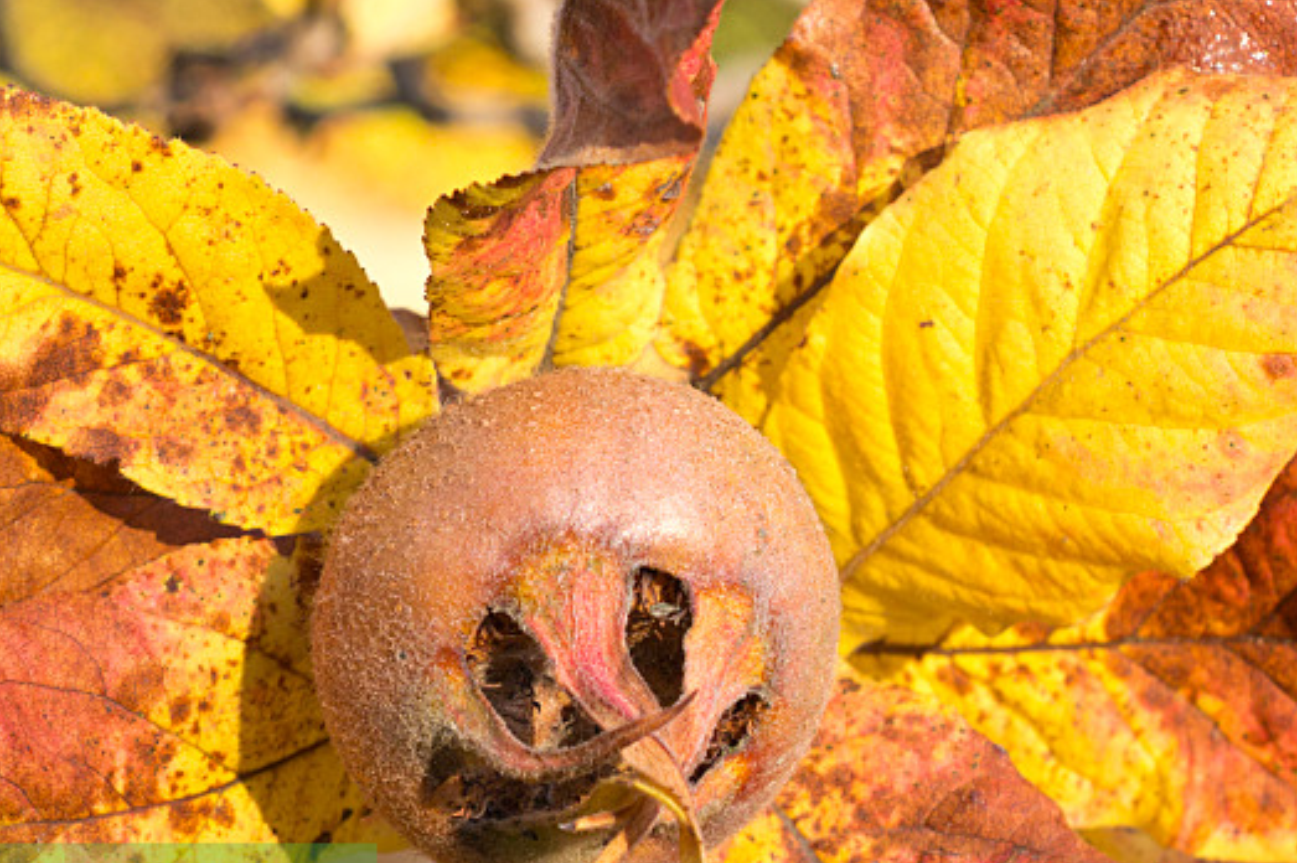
width of the medlar fruit near column 576, row 633	3.9 cm
lens-to-medlar fruit near column 576, row 633 distance	18.6 cm
the red leaf near column 1293, row 675 camera distance	22.3 cm
